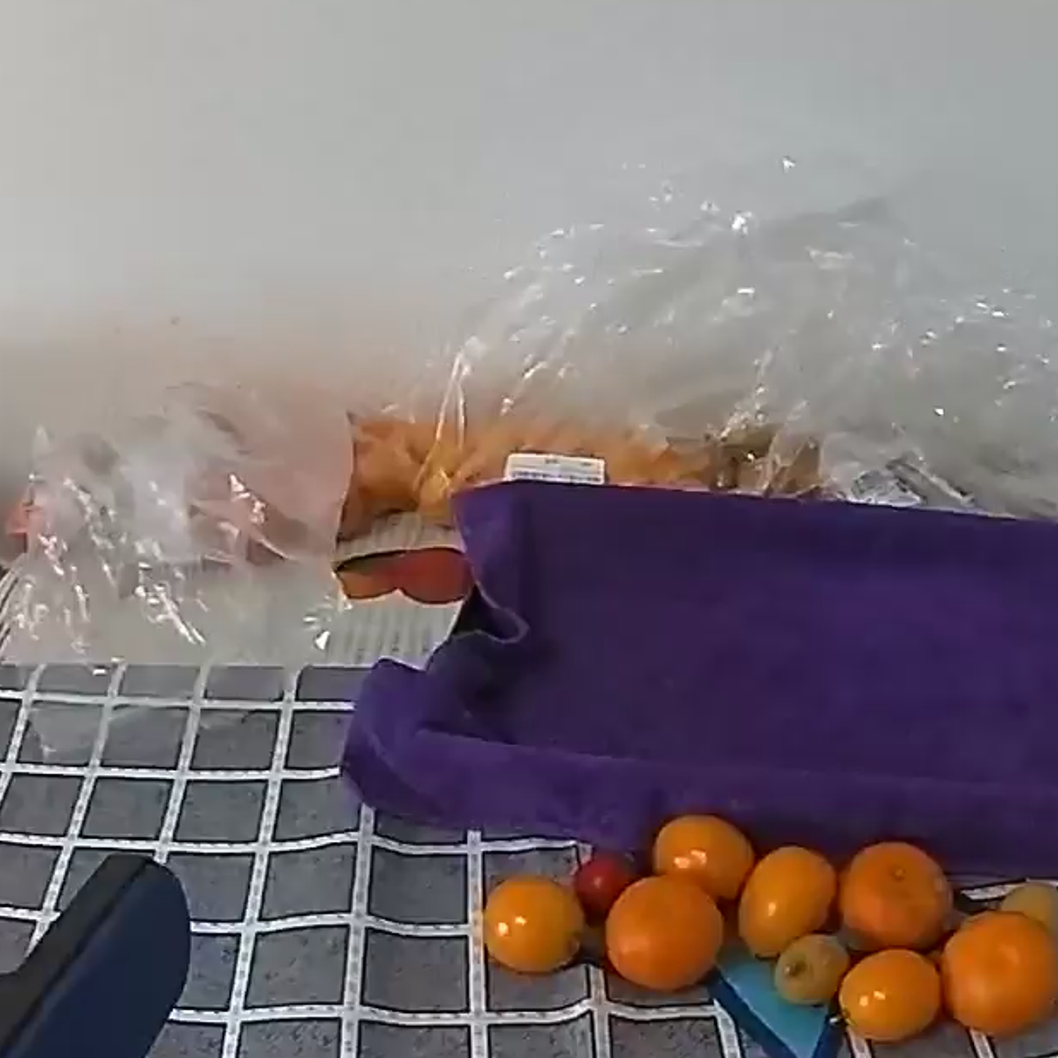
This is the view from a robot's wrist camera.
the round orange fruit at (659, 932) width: 3.9 centimeters
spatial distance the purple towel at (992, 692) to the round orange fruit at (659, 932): 21.2 centimeters
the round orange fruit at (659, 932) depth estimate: 33.0 centimeters
